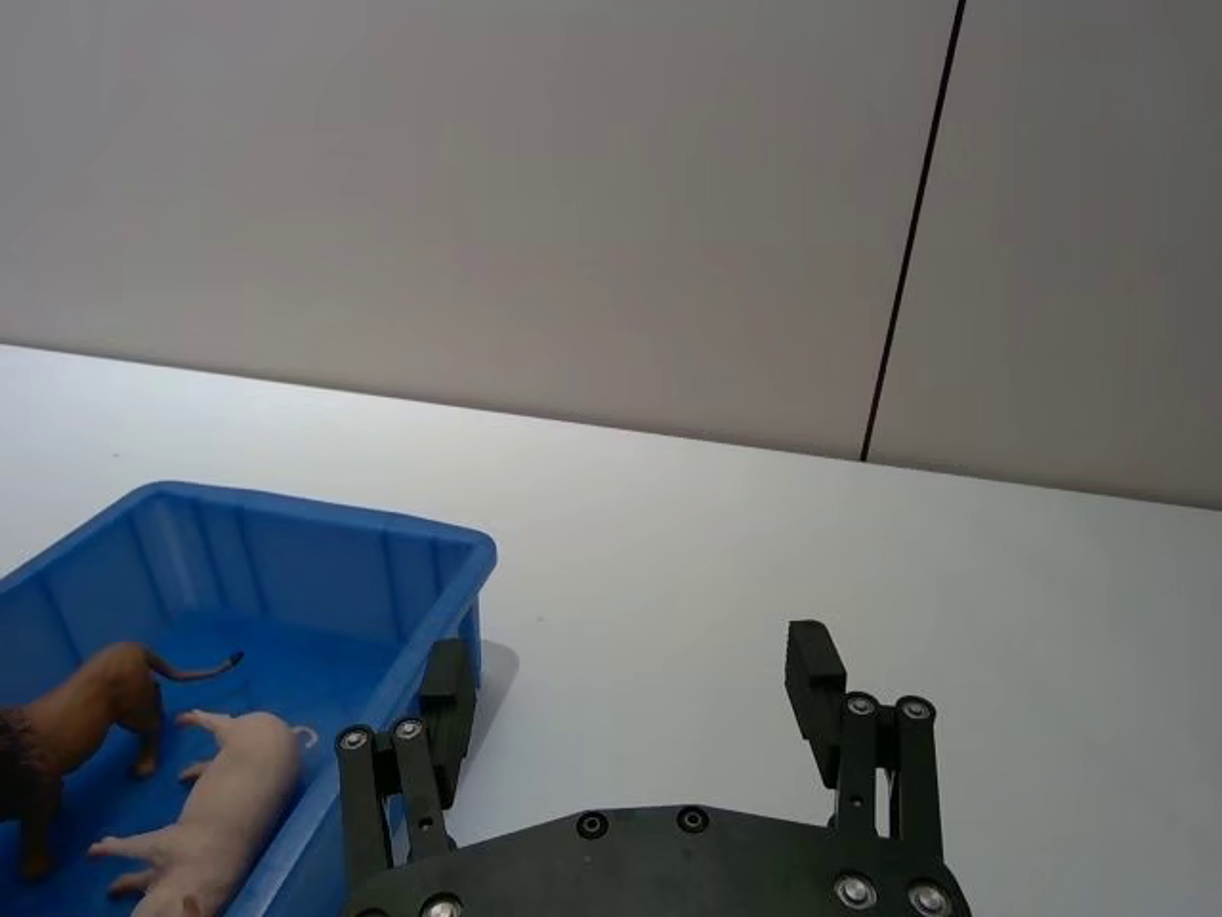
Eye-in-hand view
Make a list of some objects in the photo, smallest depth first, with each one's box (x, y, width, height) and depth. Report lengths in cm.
1. pink toy pig: [90, 711, 227, 206]; 24.3 cm
2. brown toy lion: [0, 642, 242, 239]; 25.6 cm
3. blue plastic bin: [0, 483, 496, 434]; 36.4 cm

